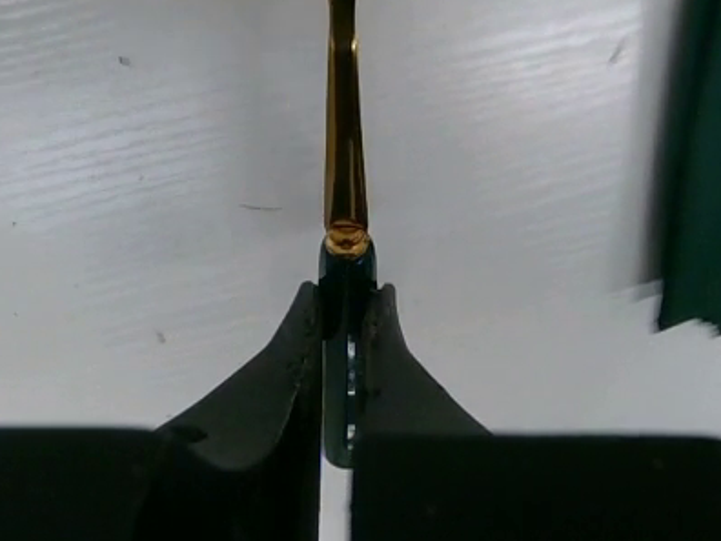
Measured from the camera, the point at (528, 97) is 8 inches away.
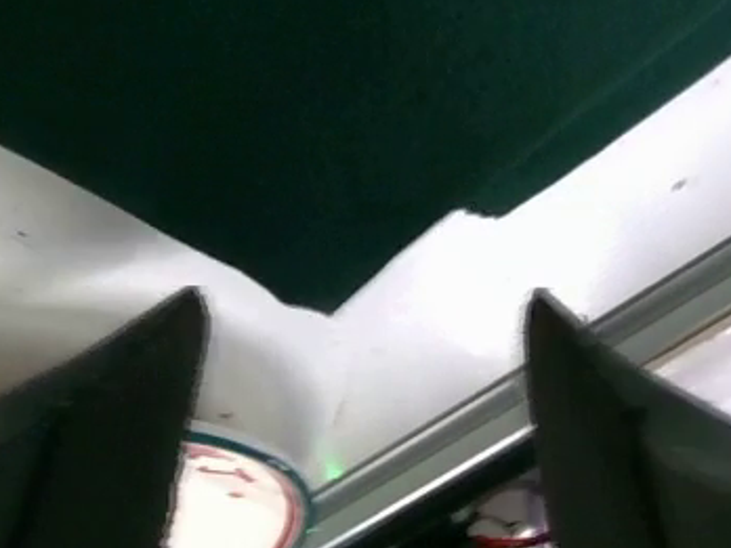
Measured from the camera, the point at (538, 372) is 5 inches away.
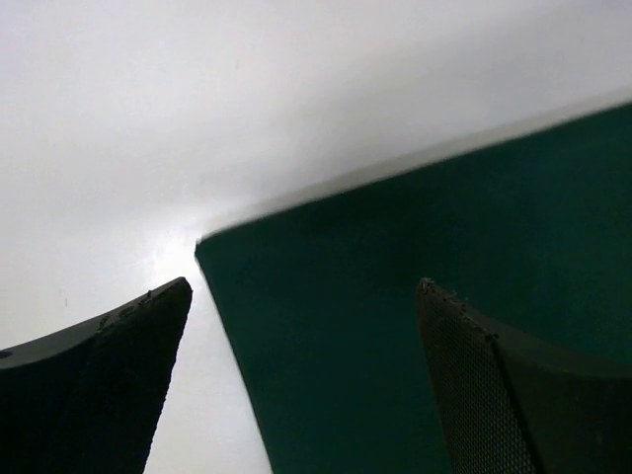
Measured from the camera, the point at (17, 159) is 11 inches away.
